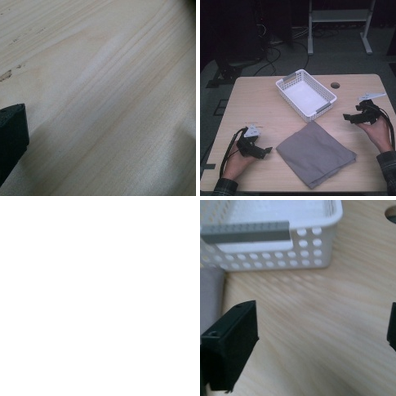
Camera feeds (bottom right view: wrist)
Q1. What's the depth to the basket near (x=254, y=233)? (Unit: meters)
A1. The basket near (x=254, y=233) sits about 0.154 meters away.

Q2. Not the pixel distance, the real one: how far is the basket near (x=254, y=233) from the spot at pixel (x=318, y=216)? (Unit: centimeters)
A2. About 14.5 centimeters.

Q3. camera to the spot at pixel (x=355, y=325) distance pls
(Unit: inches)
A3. Its depth is about 7.0 inches.

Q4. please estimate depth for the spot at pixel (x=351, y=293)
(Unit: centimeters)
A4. It's roughly 19.5 centimeters from the lens.

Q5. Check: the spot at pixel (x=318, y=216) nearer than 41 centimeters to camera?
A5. Yes.

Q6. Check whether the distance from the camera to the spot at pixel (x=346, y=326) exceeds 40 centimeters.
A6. No.

